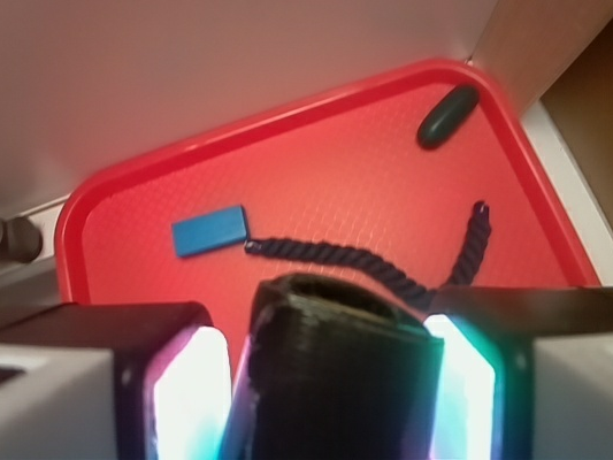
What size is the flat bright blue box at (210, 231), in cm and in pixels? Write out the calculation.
True size ≈ 6.5 cm
Edge pixels: (172, 241), (246, 222)
Size in pixels = √((246 - 172)² + (241 - 222)²) = 76 px
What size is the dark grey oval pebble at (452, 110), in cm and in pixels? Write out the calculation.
True size ≈ 7.0 cm
Edge pixels: (419, 144), (475, 88)
Size in pixels = √((475 - 419)² + (144 - 88)²) = 79 px
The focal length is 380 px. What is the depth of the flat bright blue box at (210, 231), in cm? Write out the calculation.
Distance = focal length × true size / size in pixels = 380 × 6.5 / 76 = 32.5 cm
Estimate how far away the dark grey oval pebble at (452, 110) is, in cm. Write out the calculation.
Distance = focal length × true size / size in pixels = 380 × 7.0 / 79 = 33.7 cm
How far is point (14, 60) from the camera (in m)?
0.22
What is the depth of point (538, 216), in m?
0.31
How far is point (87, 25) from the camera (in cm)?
21.3
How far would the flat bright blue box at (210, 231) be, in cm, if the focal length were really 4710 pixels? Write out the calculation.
Distance = focal length × true size / size in pixels = 4710 × 6.5 / 76 = 402.8 cm
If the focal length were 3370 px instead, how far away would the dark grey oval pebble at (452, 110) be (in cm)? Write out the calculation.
Distance = focal length × true size / size in pixels = 3370 × 7.0 / 79 = 298.6 cm
